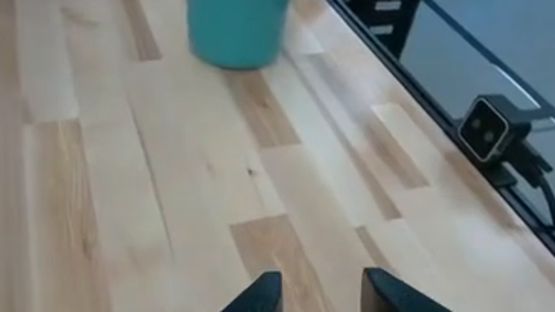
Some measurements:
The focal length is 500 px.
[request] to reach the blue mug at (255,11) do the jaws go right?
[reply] nope
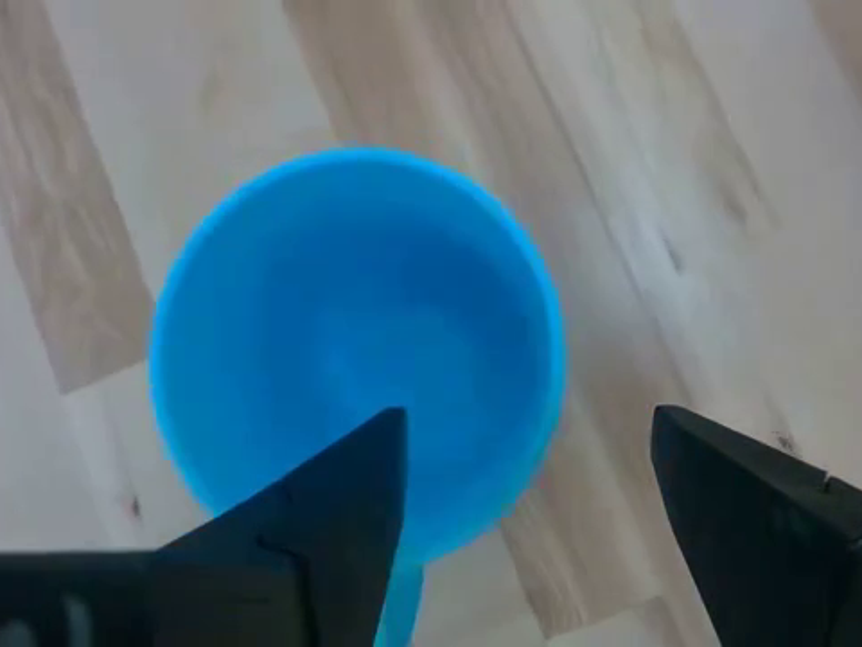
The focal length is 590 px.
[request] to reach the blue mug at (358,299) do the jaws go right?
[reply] nope
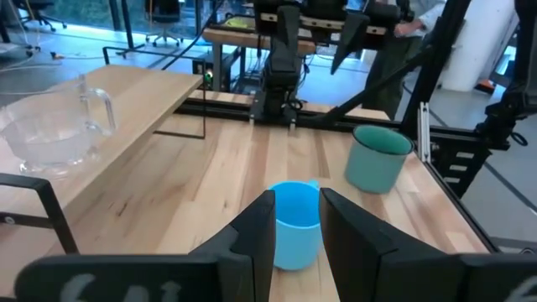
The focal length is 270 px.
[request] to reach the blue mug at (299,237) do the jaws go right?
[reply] yep
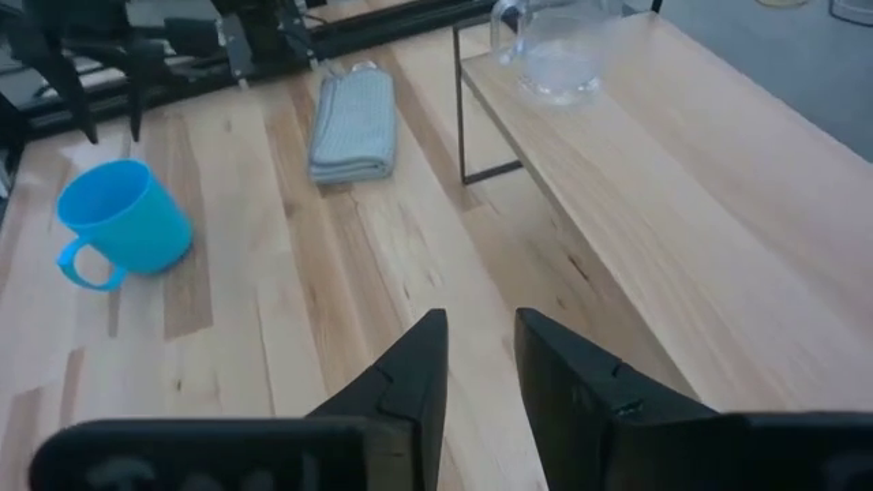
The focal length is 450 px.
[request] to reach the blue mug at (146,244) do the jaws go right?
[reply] nope
